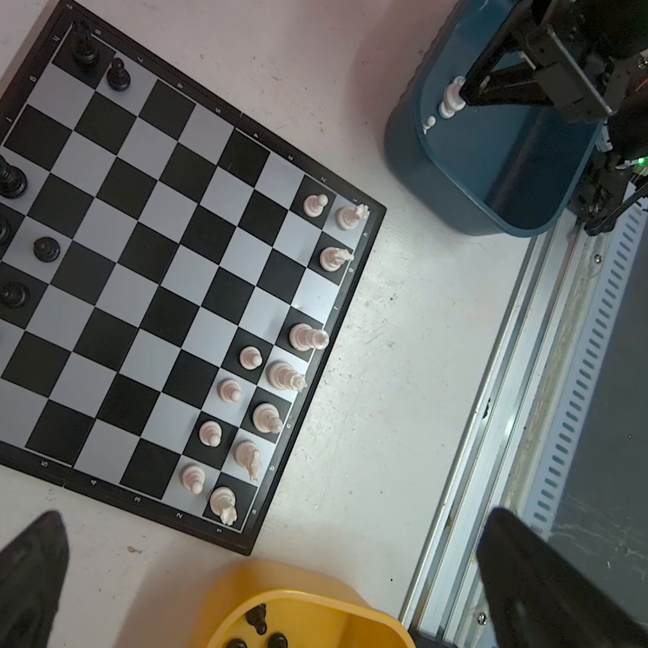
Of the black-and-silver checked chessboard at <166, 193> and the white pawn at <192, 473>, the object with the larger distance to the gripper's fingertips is the black-and-silver checked chessboard.
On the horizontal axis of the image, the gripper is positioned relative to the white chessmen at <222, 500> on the right.
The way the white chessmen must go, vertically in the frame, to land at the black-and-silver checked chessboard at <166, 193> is up.
